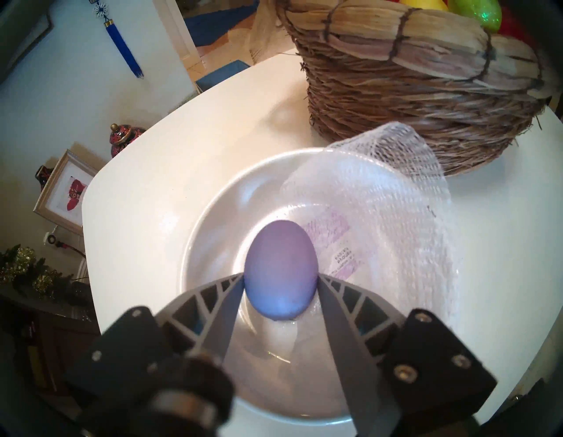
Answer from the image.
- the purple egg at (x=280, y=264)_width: 1.7 inches
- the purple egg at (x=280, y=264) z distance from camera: 4.5 inches
